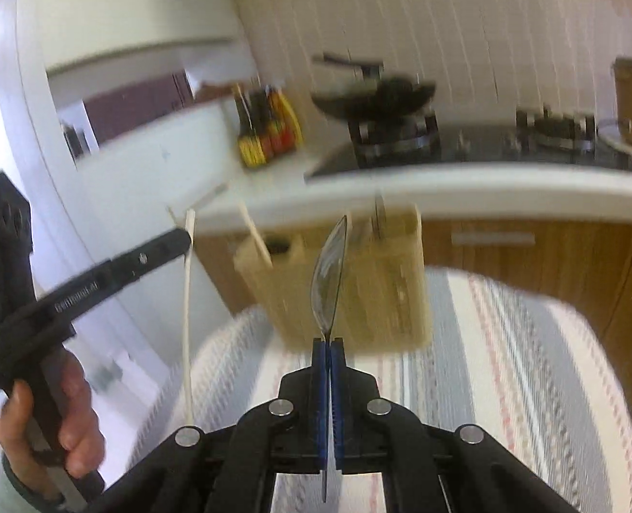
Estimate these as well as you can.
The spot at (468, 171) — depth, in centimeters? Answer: 42.4
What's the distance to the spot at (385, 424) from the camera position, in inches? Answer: 2.7
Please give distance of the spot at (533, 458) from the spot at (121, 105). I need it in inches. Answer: 73.2
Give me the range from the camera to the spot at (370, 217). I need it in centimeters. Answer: 29.8
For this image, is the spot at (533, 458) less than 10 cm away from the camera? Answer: No
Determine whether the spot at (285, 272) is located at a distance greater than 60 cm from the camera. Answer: No
